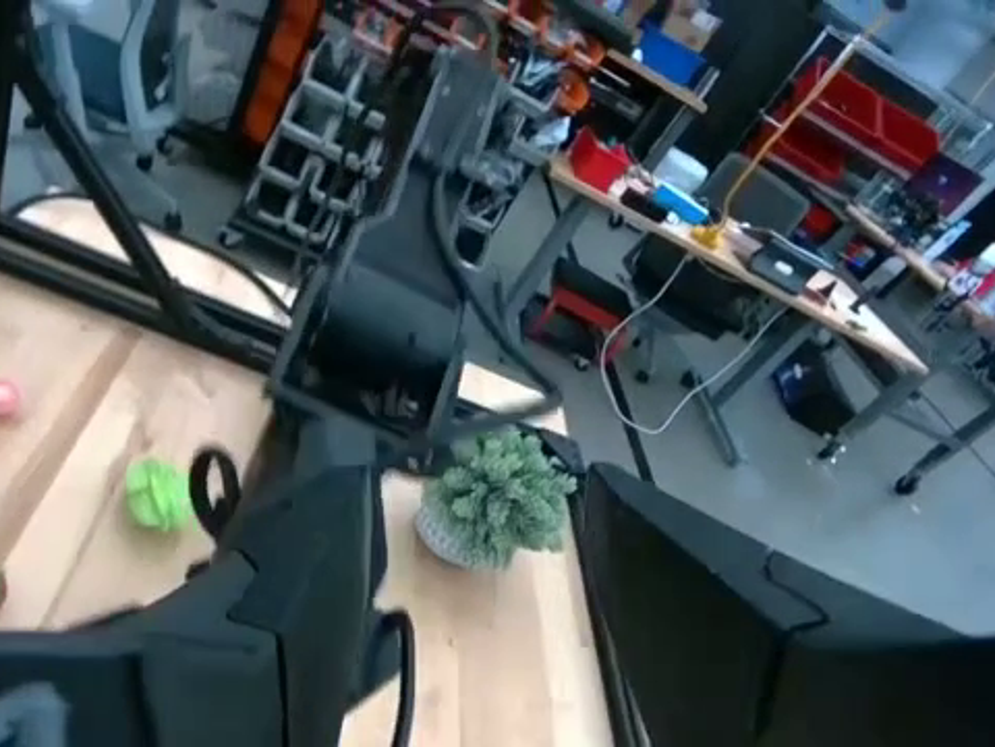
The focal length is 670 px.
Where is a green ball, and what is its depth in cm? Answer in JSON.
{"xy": [156, 480], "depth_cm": 54.1}
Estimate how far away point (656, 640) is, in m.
0.081
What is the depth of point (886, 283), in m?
3.635
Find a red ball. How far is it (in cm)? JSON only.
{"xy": [1, 395], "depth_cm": 55.3}
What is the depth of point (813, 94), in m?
4.356
